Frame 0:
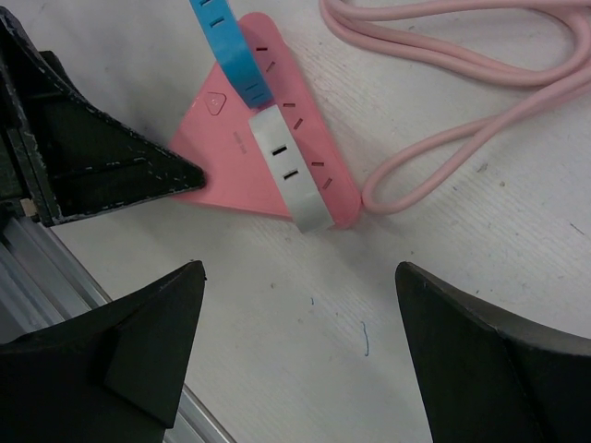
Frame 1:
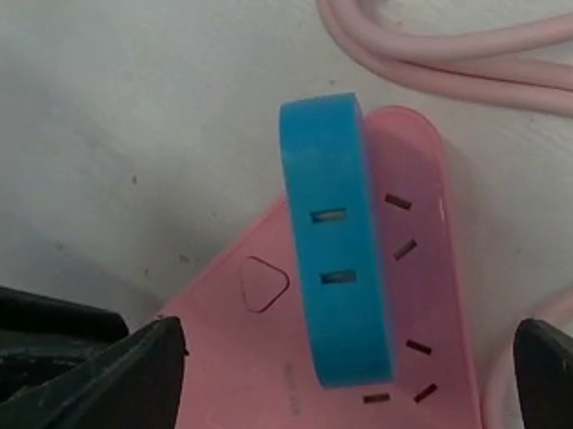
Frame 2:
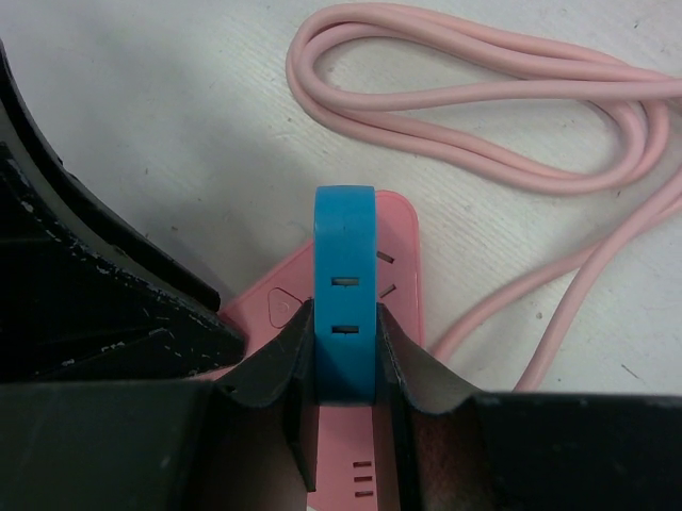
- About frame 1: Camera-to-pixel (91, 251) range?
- About 26.7 cm
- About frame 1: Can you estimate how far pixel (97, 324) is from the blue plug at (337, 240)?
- About 9.7 cm
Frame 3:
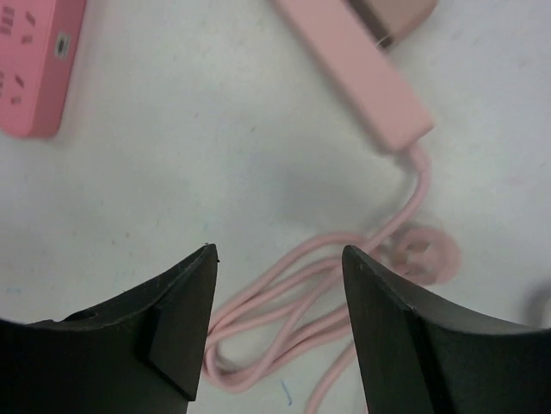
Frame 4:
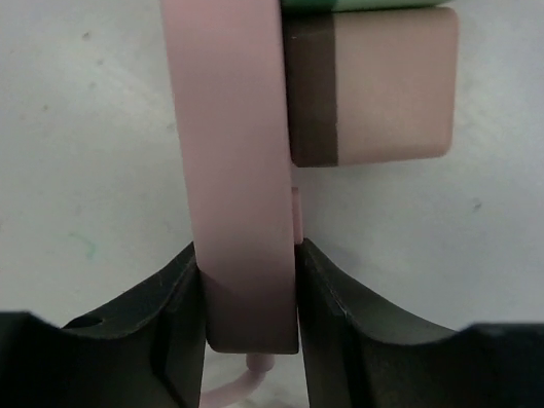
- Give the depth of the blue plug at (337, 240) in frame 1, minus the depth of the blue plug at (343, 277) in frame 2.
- 3.2 cm
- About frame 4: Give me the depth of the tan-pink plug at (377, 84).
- About 10.5 cm
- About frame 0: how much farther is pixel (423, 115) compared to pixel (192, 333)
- About 9.5 cm
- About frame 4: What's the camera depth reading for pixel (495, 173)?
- About 13.7 cm
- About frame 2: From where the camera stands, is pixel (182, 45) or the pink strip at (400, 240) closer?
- The pink strip at (400, 240)
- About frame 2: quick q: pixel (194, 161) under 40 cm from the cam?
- Yep
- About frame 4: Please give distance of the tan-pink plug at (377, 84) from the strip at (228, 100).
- About 3.9 cm
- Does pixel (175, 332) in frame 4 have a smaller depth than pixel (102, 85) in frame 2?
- Yep
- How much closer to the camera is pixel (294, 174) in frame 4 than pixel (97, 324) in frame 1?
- 6.7 cm
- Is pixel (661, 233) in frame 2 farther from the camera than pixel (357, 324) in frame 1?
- Yep
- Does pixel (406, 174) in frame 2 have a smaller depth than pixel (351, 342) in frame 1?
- Nope
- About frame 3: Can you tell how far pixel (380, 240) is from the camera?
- About 23.2 cm
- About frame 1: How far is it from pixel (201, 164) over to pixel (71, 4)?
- About 7.3 cm
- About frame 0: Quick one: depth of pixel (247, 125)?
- About 22.5 cm
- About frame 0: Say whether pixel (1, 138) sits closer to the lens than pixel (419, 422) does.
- Yep
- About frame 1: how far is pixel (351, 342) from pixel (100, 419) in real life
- About 5.7 cm
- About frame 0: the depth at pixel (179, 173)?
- About 21.4 cm
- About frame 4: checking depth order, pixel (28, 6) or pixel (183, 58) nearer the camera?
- Pixel (183, 58)
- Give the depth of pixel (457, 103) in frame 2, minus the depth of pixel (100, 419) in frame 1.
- 8.6 cm
